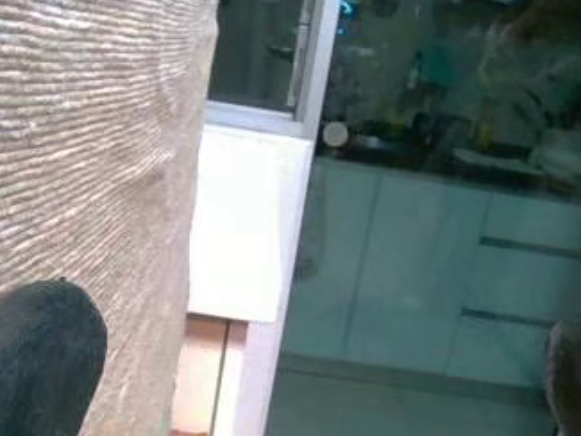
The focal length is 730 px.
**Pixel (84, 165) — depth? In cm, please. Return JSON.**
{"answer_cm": 12.2}

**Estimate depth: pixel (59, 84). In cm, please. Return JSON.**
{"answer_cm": 10.9}

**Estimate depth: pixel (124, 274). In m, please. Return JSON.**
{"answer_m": 0.154}

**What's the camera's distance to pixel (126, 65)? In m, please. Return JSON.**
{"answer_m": 0.136}

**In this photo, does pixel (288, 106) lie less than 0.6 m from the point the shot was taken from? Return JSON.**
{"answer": false}

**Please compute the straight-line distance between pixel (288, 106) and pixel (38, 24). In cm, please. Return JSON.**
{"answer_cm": 102.6}

